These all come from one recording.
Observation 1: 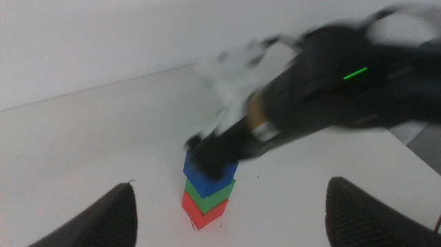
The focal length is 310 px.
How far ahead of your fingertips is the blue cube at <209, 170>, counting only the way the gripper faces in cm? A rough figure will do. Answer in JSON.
{"value_cm": 22}
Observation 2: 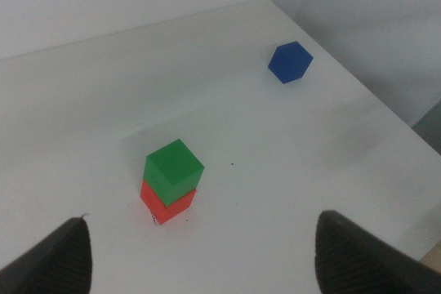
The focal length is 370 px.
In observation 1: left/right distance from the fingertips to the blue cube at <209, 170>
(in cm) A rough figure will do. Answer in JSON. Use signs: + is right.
{"right_cm": -2}
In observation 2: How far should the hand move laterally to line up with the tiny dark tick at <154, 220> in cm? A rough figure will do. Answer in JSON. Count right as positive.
{"right_cm": -5}
